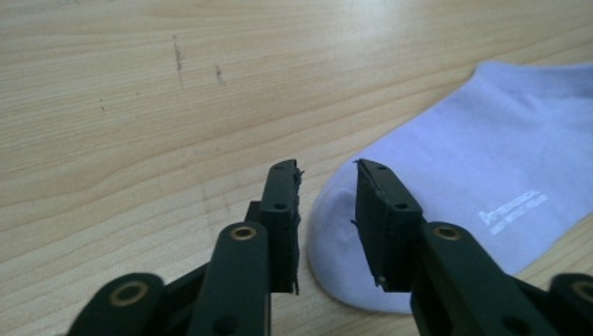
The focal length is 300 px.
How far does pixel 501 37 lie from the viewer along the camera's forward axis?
0.635 feet

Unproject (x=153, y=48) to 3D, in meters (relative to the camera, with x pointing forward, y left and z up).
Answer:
(0.179, 0.085, 0.071)

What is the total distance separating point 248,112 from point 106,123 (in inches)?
2.83

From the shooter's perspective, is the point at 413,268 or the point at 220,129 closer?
the point at 413,268

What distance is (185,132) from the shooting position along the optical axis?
6.03 inches

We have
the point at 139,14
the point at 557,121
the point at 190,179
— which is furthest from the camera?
the point at 139,14

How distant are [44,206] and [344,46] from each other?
17.6cm

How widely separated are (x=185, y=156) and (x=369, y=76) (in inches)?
4.34

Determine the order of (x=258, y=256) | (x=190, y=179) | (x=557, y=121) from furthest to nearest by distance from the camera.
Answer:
(x=557, y=121) > (x=190, y=179) > (x=258, y=256)

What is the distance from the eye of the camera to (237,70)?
173 millimetres

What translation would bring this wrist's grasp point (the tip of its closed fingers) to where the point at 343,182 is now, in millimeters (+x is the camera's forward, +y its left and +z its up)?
(22, -11, 1)

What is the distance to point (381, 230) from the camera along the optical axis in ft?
0.246

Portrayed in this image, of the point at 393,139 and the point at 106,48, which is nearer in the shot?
the point at 393,139

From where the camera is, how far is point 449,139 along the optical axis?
152mm

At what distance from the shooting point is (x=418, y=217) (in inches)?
2.75

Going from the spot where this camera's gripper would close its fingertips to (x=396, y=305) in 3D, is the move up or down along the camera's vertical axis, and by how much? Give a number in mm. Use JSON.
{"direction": "down", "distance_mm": 45}

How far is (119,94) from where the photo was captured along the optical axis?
0.533 feet

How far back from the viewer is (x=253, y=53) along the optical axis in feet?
0.587

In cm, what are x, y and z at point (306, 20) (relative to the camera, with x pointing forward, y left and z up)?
(19.4, -0.7, 9.5)

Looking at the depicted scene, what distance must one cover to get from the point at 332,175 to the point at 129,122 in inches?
4.20

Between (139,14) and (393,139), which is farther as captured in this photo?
(139,14)

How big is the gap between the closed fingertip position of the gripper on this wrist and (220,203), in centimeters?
5.1

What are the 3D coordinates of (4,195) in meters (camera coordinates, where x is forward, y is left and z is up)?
(0.135, 0.131, -0.012)

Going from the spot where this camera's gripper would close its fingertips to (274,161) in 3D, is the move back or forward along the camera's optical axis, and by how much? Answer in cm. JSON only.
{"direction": "forward", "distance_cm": 3.4}

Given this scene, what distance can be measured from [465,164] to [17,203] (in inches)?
8.17

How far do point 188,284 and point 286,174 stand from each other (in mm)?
38

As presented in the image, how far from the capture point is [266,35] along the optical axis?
0.611 ft
